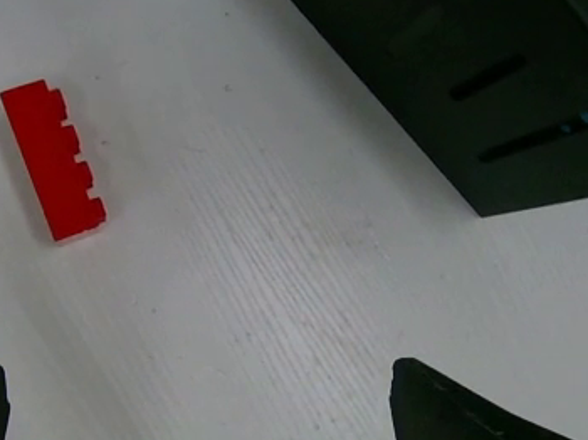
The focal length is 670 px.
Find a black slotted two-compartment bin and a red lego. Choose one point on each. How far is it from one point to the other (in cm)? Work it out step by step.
Black slotted two-compartment bin: pixel (556, 76), depth ≈ 22.4 cm
Red lego: pixel (47, 143), depth ≈ 26.6 cm
Gap across the image ≈ 18.4 cm
Depth gap = 26.6 - 22.4 = 4.2 cm
Straight-line distance = √(gap across the image² + depth gap²) = √(18.4² + 4.2²) = 18.9 cm
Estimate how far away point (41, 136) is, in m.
0.266
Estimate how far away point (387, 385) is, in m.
0.326
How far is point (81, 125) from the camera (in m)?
0.300
